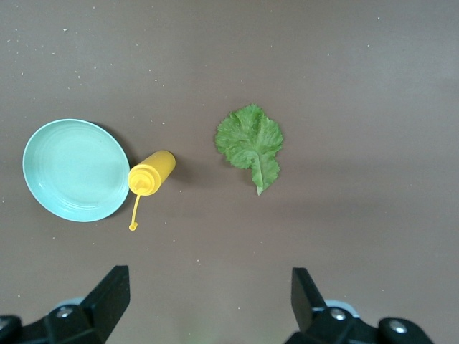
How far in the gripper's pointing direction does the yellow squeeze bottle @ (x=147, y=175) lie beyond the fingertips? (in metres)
about 0.229 metres

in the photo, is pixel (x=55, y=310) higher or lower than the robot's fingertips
lower

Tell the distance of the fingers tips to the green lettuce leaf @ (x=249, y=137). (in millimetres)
about 379 millimetres

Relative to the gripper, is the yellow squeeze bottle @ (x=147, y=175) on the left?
yes

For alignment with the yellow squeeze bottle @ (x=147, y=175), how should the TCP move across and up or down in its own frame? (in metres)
0.104 metres left; 0.030 metres up

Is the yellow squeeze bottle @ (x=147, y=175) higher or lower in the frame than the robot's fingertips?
higher

